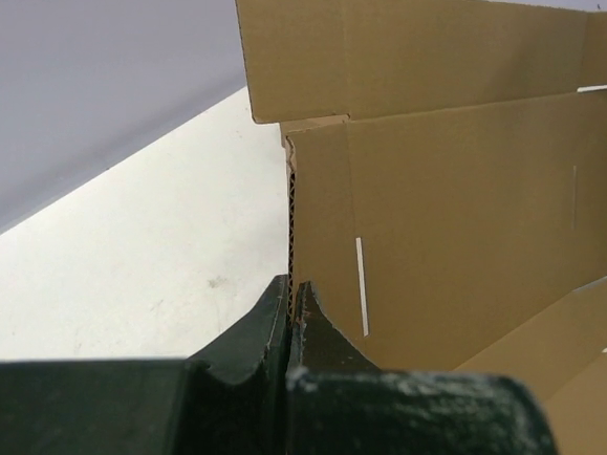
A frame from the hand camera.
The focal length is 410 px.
Q: What distance is the point at x=492, y=92 from the camera at? Measure in centimeters. Roughly is fine. Format: JSON
A: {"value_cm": 24}
Q: Depth to the point at x=377, y=215, please. Measure in centimeters. Roughly is fine. Format: JSON
A: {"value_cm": 20}
Q: Depth check: which is nearer the camera, the point at x=235, y=268 or the point at x=59, y=155? Format: JSON
A: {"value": "point at x=235, y=268"}
Q: For this image, is the camera closer to the point at x=139, y=382 or not, when compared with the point at x=568, y=221? Format: JSON
A: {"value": true}
Q: What is the distance between the camera and the point at x=366, y=240? Measure in centimeters. Roughly is fine. Format: JSON
A: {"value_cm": 20}
Q: Straight-line distance, the point at x=235, y=268 to the point at x=377, y=215? Measure in centimeters. Roughly is fine. Format: JSON
A: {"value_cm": 28}
